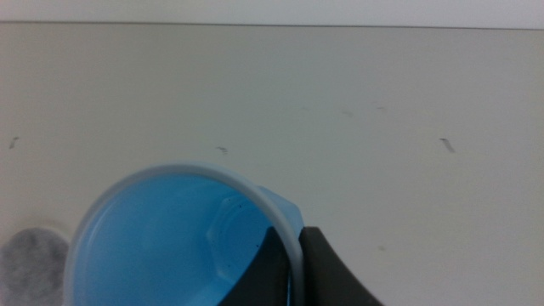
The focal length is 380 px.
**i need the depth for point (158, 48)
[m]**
0.389 meters

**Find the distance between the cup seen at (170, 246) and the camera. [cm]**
16.3 centimeters

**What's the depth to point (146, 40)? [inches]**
15.5 inches

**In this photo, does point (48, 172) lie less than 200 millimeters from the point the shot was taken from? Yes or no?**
No

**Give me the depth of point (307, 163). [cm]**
38.2 centimeters

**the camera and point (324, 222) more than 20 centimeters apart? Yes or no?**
Yes

